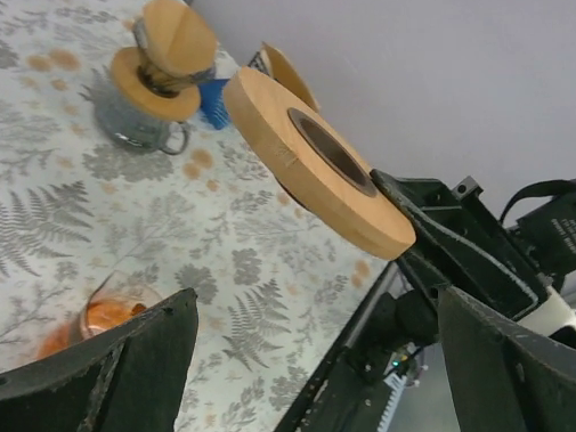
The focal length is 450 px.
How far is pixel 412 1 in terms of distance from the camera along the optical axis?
0.806 metres

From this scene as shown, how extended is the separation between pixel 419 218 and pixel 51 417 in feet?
0.705

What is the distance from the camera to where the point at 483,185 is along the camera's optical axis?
2.856ft

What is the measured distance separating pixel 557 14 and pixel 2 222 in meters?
0.843

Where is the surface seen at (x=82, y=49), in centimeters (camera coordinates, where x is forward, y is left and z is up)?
(71.9, 31.4, 25.6)

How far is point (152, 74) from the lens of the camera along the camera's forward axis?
1.893ft

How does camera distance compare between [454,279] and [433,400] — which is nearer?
[454,279]

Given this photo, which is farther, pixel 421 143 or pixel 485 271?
pixel 421 143

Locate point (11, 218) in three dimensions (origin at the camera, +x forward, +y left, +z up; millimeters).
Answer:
(517, 306, -3)

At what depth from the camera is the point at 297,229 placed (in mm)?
794

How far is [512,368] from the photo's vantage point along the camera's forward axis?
0.085 meters

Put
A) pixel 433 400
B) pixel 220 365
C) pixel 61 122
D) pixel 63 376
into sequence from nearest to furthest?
pixel 63 376 → pixel 220 365 → pixel 61 122 → pixel 433 400

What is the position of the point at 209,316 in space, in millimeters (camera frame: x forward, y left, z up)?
(597, 104, -133)

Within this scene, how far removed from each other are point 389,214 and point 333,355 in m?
0.516

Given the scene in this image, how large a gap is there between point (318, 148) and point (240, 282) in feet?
1.529

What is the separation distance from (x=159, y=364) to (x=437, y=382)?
2.615ft

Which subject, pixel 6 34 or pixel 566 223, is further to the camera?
pixel 6 34

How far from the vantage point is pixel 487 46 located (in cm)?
77.3

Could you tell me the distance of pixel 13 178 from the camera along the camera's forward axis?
54.3 cm

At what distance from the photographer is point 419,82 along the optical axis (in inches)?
33.72

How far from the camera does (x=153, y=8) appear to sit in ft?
1.859

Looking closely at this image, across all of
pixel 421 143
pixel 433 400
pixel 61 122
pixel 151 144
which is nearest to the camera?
pixel 61 122
